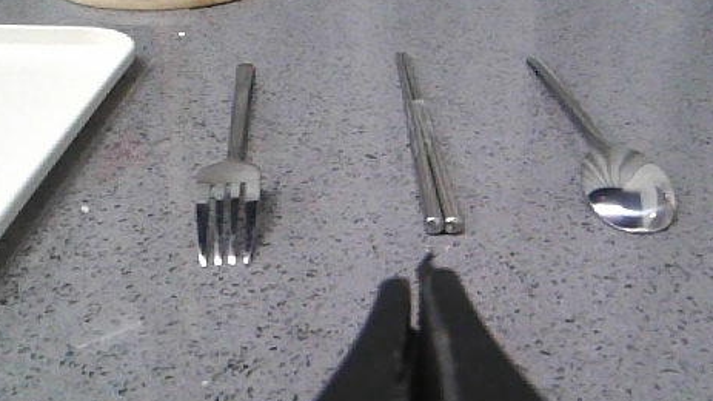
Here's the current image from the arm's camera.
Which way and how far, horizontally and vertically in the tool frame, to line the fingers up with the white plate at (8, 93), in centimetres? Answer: Left by 20.3 centimetres, then down by 4.9 centimetres.
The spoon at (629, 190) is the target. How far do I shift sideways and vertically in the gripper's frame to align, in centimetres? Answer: Right by 8.6 centimetres, then down by 6.3 centimetres.
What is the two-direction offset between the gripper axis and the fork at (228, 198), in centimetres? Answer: Left by 7.2 centimetres, then down by 5.8 centimetres.
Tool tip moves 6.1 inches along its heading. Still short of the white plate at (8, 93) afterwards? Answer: Yes.
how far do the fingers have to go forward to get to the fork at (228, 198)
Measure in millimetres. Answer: Approx. 162 millimetres.
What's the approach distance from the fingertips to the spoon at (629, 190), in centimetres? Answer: Approx. 18.2 centimetres.
